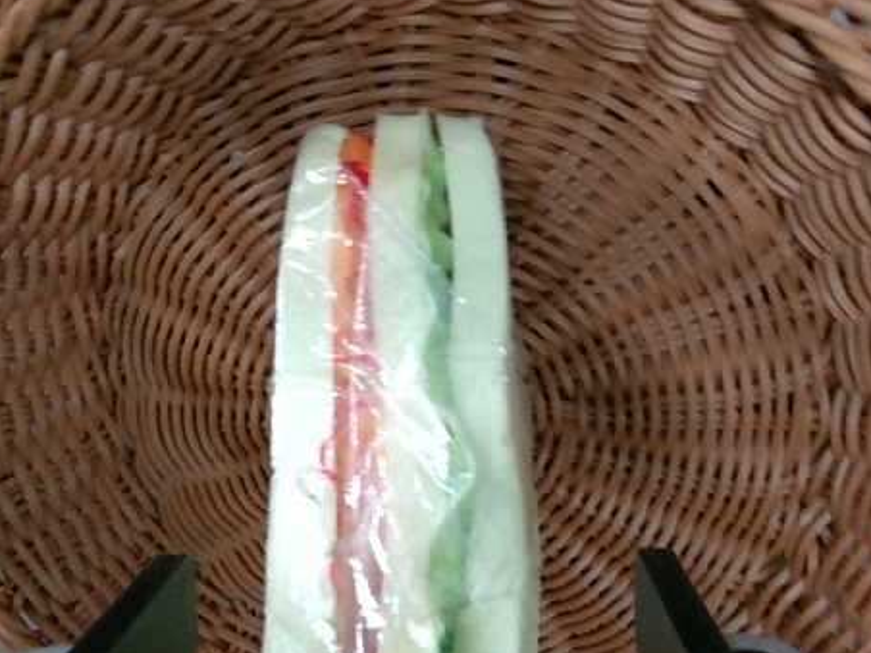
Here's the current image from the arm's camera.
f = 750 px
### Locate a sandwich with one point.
(x=397, y=451)

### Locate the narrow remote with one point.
no narrow remote in view

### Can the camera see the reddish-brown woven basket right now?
yes

